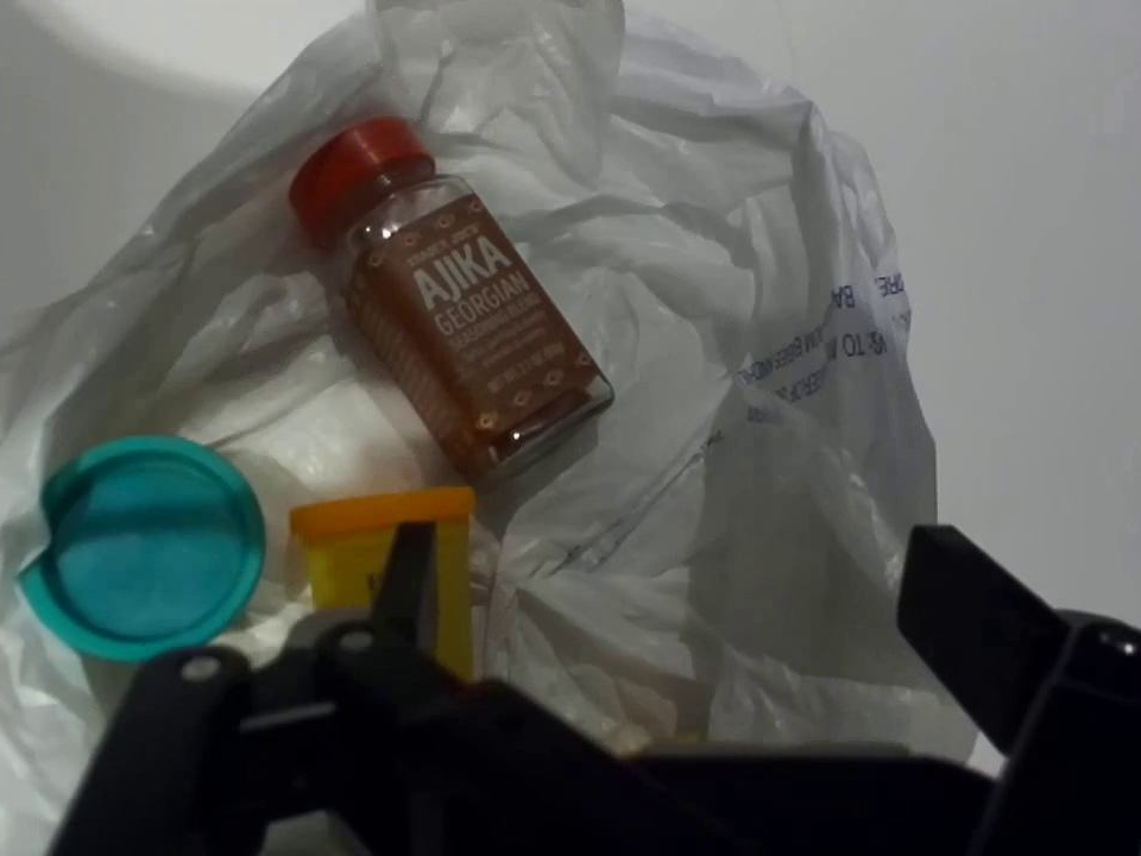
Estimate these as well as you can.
<question>Is the breadth of the teal cup located at column 149, row 547 smaller than 110 mm? Format: JSON</question>
<answer>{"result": true}</answer>
<question>Which has more distance from the camera: the bottle located at column 471, row 322 or the teal cup located at column 149, row 547? Format: JSON</question>
<answer>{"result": "bottle"}</answer>
